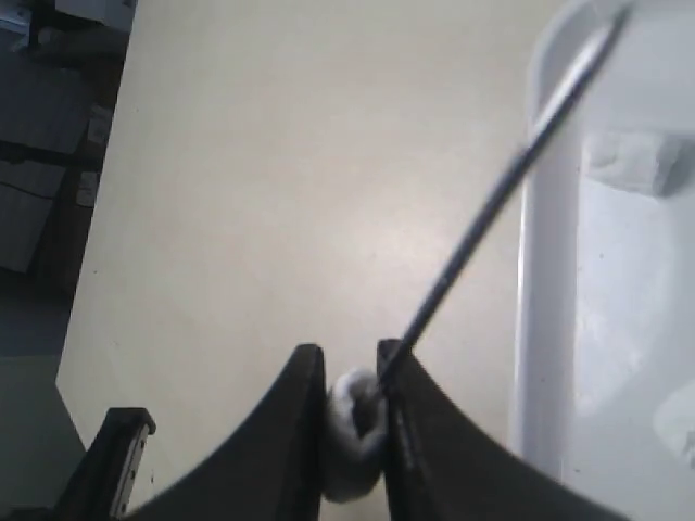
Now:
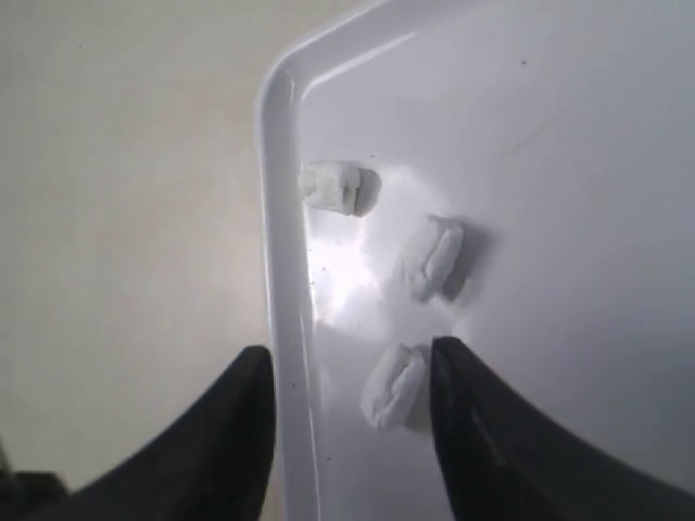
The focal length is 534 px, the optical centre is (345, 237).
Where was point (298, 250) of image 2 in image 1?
[566, 228]
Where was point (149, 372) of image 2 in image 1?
[349, 329]
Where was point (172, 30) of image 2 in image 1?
out of view
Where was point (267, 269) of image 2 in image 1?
[524, 245]
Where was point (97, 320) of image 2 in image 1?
[294, 267]
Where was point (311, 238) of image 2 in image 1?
[586, 216]
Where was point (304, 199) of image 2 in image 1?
[584, 170]
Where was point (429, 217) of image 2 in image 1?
out of view
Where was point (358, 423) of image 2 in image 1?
[631, 439]
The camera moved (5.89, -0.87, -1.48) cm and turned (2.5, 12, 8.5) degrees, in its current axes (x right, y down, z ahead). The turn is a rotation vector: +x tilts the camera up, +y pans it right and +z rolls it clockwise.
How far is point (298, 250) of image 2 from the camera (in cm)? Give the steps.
In image 1: (566, 228)
Lens distortion: small
Without the rotation = (566, 228) rotated by (-2.5, -12, -8.5) degrees = (442, 229)
Disparity in x = 442 − 298 = 144 px
Pixels from centre = 442 − 345 = 97 px
Depth = (focal length × move right − pixels from centre × move ahead) ÷ disparity = (534 × 5.89 − 97 × (-1.48)) ÷ 144 = (3145.26 − (-143.56)) ÷ 144 = 3288.82 ÷ 144 = 22.8 cm
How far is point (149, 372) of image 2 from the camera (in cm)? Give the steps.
In image 1: (349, 329)
Lens distortion: small
Without the rotation = (349, 329) rotated by (-2.5, -12, -8.5) degrees = (251, 362)
Disparity in x = 251 − 149 = 102 px
Pixels from centre = 251 − 345 = -94 px
Depth = (focal length × move right − pixels from centre × move ahead) ÷ disparity = (534 × 5.89 − (-94) × (-1.48)) ÷ 102 = (3145.26 − 139.12) ÷ 102 = 3006.14 ÷ 102 = 29.5 cm
